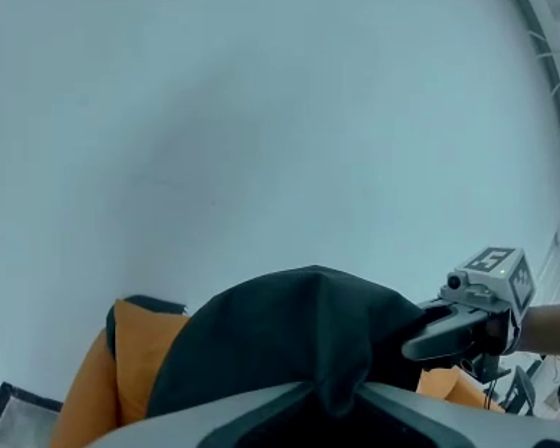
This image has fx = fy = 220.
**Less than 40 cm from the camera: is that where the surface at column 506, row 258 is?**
Yep.

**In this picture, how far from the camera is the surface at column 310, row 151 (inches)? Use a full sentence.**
Looking through the camera, the surface at column 310, row 151 is about 22.0 in away.

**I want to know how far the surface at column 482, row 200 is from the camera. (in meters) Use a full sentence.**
The surface at column 482, row 200 sits 0.808 m from the camera.

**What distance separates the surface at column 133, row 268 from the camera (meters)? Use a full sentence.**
The distance between the lens and the surface at column 133, row 268 is 0.492 m.

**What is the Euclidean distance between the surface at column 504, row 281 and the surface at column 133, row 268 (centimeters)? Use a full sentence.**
The surface at column 504, row 281 and the surface at column 133, row 268 are 69.1 cm apart.

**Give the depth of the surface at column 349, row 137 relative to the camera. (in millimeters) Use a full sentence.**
The distance from the camera to the surface at column 349, row 137 is 583 mm.

